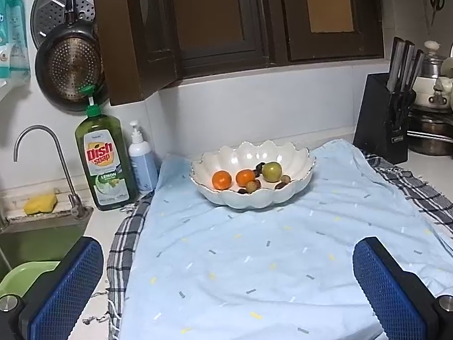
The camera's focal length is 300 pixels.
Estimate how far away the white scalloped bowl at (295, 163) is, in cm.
68.1
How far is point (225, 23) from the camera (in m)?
0.868
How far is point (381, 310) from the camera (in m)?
0.084
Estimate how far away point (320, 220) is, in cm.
54.9
